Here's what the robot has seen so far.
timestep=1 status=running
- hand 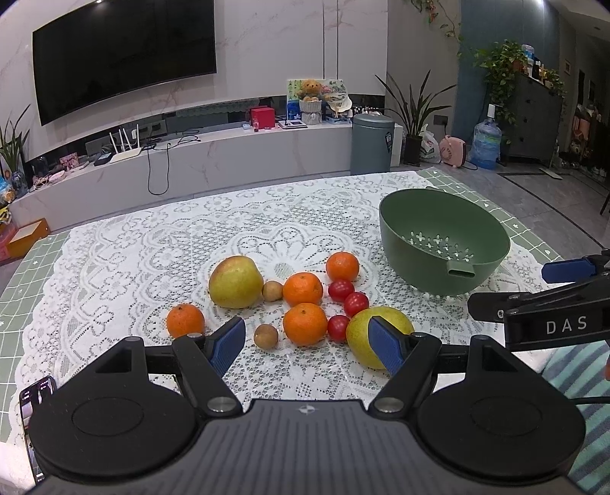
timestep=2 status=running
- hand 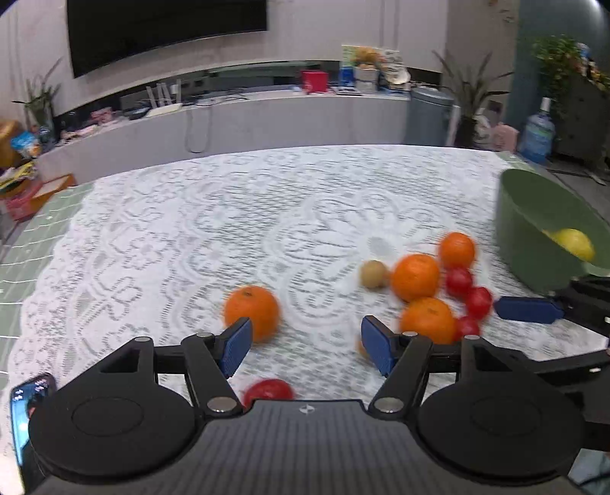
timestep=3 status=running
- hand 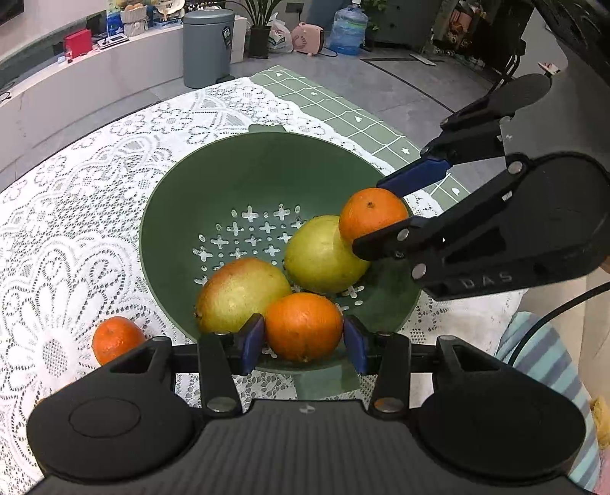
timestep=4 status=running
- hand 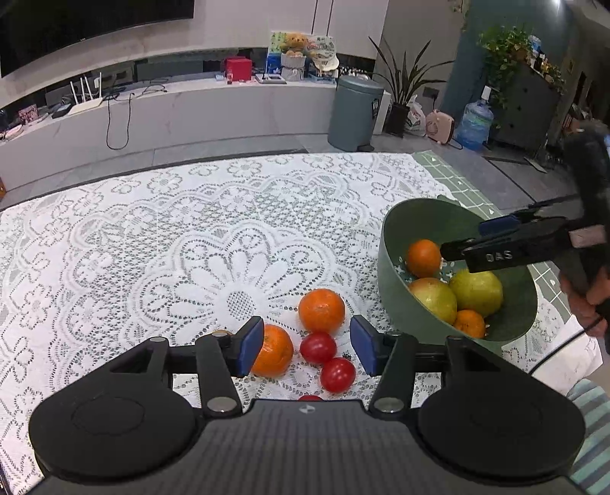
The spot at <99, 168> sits one hundred fifteen centimetres from the camera.
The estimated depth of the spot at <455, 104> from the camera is one hundred ninety-nine centimetres.
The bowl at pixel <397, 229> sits thirty-one centimetres from the camera.
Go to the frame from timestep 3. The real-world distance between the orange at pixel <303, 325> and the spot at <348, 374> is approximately three centimetres.
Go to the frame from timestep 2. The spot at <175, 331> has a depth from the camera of twenty-two centimetres.
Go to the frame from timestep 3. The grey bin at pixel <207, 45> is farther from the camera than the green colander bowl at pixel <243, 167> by seventy-five centimetres.
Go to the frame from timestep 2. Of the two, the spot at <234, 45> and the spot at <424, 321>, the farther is the spot at <234, 45>.
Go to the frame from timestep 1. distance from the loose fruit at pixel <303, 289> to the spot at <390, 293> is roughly twelve centimetres
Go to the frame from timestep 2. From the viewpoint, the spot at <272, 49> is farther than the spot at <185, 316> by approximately one hundred ten centimetres.
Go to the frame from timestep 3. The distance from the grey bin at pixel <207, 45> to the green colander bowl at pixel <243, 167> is one hundred twenty-three centimetres.
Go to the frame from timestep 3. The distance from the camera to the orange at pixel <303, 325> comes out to thirteen centimetres.
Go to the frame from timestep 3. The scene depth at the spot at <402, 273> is twenty centimetres.
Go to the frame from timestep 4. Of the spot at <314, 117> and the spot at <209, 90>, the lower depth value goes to the spot at <209, 90>.
